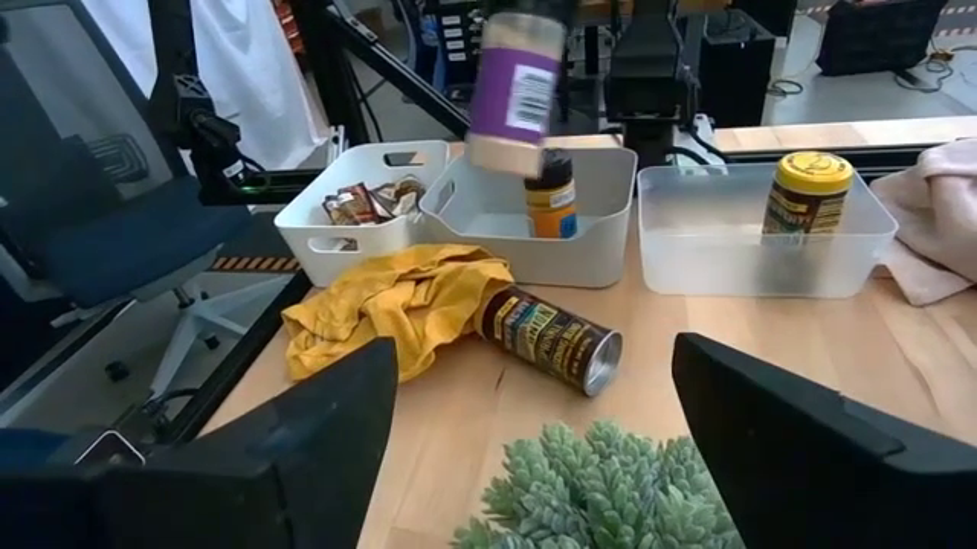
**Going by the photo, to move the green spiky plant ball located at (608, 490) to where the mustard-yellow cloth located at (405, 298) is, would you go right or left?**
Left.

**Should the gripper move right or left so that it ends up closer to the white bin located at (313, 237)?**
Left.

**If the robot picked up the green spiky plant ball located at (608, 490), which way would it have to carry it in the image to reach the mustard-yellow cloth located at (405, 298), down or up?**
Up.

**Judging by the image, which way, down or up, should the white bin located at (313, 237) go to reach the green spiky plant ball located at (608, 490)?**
Down.

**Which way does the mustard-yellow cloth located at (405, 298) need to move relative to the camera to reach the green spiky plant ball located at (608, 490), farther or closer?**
Closer.

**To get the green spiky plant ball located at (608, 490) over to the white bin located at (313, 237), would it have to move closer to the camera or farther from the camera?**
Farther.

